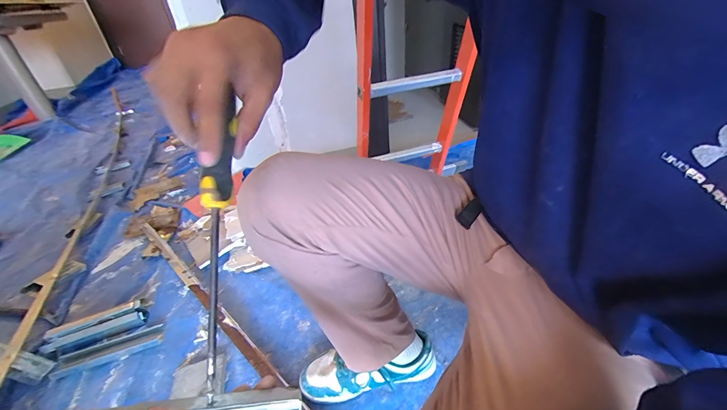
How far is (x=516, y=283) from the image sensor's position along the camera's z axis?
0.356 m

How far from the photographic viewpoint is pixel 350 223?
14.45 inches

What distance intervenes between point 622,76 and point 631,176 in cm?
5.8

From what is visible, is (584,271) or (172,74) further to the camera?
(584,271)

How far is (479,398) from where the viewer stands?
283 mm

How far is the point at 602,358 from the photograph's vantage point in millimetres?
309

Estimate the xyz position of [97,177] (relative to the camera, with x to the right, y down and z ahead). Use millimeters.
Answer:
(-1315, -135, 1547)

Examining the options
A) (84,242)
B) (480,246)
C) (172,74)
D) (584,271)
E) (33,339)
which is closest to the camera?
(172,74)

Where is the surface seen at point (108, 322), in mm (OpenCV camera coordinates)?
(-634, 292, 776)

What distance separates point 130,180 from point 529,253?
67.46 inches

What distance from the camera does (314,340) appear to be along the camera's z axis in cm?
73.7

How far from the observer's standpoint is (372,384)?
0.605 metres

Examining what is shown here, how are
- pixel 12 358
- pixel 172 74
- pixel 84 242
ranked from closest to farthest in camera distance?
1. pixel 172 74
2. pixel 12 358
3. pixel 84 242

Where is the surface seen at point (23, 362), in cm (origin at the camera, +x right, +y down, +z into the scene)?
(-76.3, 35.2, 70.2)

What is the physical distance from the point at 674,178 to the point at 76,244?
4.949ft

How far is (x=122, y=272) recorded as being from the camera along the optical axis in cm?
98.7

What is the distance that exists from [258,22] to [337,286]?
305 mm

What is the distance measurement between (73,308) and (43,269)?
285mm

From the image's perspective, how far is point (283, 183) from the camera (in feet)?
1.090

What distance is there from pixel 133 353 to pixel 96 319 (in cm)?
13.7

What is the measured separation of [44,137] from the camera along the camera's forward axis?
6.741 feet

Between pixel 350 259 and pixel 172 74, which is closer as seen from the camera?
pixel 172 74
